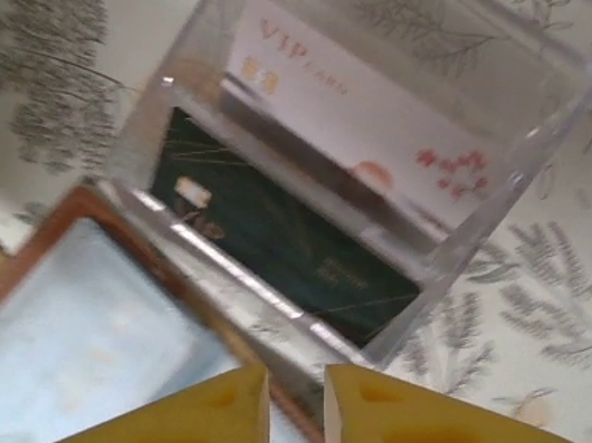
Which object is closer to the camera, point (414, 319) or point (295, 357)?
point (414, 319)

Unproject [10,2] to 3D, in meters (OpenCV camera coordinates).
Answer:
(-0.113, -0.086, 0.230)

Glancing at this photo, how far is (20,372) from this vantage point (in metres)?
0.222

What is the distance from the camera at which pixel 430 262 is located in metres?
0.170

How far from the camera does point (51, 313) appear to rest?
221mm

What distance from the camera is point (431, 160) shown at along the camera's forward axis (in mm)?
167

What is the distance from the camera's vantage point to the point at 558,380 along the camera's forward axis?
214 mm

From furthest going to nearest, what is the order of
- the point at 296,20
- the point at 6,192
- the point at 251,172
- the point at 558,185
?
the point at 6,192 → the point at 558,185 → the point at 251,172 → the point at 296,20

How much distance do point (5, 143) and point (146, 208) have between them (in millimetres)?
66

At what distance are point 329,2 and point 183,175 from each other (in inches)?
3.34

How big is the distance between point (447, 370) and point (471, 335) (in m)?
0.015

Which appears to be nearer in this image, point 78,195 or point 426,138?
point 426,138

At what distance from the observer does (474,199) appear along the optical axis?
168 millimetres

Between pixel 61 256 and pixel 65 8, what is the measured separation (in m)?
0.096

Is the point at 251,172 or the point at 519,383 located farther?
the point at 519,383

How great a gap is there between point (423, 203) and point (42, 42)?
159 millimetres

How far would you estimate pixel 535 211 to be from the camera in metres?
0.213

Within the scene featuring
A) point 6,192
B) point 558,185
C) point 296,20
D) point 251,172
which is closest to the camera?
point 296,20

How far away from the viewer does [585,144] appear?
0.690ft

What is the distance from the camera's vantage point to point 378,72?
0.159m

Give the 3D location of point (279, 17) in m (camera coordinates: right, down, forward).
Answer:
(-0.004, -0.056, 0.161)

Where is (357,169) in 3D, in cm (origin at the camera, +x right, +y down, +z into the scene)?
(1.8, -1.6, 18.1)
